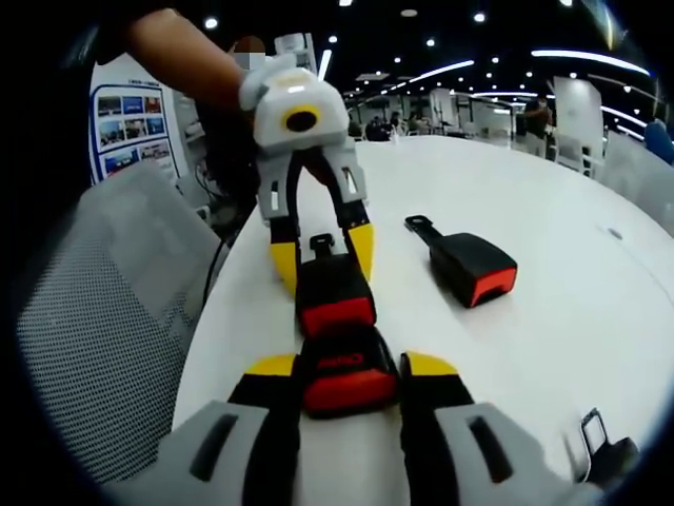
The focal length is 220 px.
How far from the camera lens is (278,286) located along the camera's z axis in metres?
0.20

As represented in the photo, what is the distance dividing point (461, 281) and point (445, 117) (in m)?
6.22

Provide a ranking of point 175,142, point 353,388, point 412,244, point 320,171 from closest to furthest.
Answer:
point 353,388 → point 320,171 → point 412,244 → point 175,142

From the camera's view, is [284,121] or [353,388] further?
[284,121]

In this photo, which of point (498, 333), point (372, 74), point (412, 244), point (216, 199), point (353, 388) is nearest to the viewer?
point (353, 388)

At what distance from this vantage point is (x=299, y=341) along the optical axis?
14.8cm

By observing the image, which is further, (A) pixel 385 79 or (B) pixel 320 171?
(A) pixel 385 79

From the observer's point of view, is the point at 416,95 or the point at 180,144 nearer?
the point at 180,144

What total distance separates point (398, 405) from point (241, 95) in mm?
236

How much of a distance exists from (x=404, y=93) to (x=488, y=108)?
2.31 metres

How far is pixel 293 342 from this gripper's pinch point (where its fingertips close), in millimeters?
47

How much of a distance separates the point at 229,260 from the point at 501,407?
0.32m

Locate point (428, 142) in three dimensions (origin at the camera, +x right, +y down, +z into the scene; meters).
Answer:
(0.433, -0.598, 0.985)

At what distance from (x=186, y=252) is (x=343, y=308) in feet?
0.72

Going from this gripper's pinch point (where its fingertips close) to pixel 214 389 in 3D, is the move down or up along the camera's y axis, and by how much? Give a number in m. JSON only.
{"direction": "down", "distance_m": 0.031}

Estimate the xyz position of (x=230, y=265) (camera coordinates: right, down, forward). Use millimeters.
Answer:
(-146, 9, 257)

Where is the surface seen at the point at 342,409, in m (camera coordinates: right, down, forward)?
(-0.001, 0.074, 0.091)

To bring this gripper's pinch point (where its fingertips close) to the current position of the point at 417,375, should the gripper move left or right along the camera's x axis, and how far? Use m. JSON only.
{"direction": "right", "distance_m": 0.028}

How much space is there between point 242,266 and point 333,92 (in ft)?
0.69

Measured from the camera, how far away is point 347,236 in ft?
0.60

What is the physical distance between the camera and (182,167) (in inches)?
63.29

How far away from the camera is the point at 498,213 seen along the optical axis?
10.14 inches

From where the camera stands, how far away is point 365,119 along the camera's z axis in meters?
5.20

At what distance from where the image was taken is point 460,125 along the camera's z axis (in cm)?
437.7

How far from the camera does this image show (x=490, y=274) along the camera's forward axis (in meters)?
0.13

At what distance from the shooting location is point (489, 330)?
0.403ft

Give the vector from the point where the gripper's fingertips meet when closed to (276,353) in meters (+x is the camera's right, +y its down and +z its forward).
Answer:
(-0.052, 0.005, 0.015)
